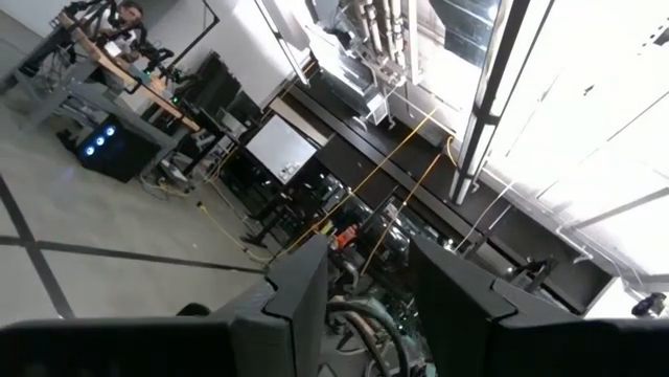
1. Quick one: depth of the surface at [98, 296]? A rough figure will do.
About 176 centimeters.
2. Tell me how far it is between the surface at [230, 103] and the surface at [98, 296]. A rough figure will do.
Best guess: 263 centimeters.
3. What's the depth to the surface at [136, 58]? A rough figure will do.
That's 301 centimeters.
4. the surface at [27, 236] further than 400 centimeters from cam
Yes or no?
no
